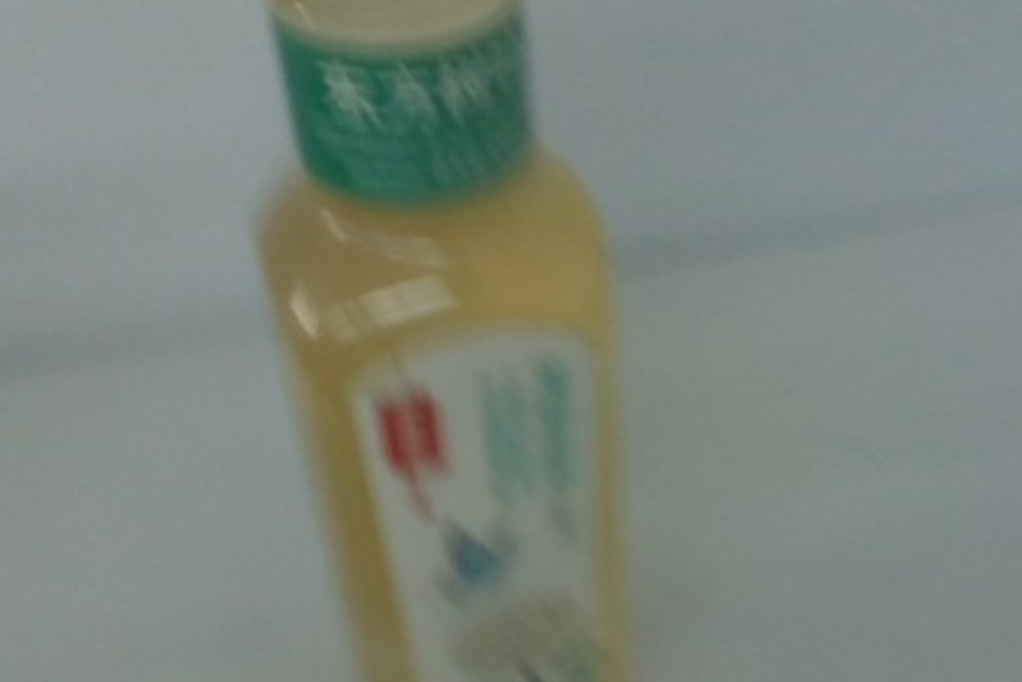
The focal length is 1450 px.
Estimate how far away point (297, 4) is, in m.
0.22
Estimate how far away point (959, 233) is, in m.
0.49
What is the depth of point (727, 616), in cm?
37.4
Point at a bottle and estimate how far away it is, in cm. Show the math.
Pixel: (435, 271)
Opposite edges: (287, 346), (609, 271)
Size in the image = √((609 − 287)² + (346 − 271)²) = 331 px
Physical size ≈ 6.0 cm
Distance = focal length × physical size ÷ size in the image = 1450 × 6.0 ÷ 331 = 26.3 cm
